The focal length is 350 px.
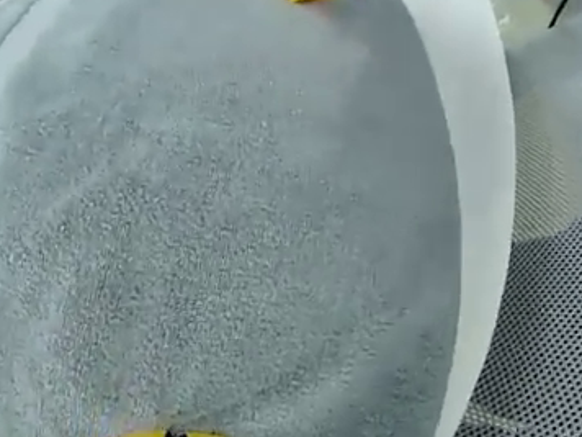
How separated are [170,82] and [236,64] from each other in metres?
0.036

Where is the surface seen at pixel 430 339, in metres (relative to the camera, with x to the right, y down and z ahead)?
(0.063, 0.047, 0.134)

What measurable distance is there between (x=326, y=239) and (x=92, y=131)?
117 millimetres

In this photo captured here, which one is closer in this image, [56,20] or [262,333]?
[262,333]

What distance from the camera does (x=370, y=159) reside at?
160mm

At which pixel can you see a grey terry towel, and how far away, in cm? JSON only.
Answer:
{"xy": [156, 189], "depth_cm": 13.5}

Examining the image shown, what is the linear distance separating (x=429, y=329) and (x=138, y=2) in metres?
0.252

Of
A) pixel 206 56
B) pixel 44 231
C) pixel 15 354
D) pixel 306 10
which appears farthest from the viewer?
pixel 306 10

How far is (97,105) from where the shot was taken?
0.147 metres

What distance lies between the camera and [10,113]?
0.459 feet

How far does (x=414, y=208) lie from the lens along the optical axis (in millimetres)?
155

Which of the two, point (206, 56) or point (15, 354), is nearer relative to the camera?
point (15, 354)

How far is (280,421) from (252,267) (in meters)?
0.058

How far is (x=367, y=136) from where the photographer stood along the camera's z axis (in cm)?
16.5

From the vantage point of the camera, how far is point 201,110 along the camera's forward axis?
154 millimetres

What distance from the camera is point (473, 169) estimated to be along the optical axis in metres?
0.179

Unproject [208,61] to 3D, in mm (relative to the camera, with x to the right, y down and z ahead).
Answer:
(-38, -85, 168)

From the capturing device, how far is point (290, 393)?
113 mm
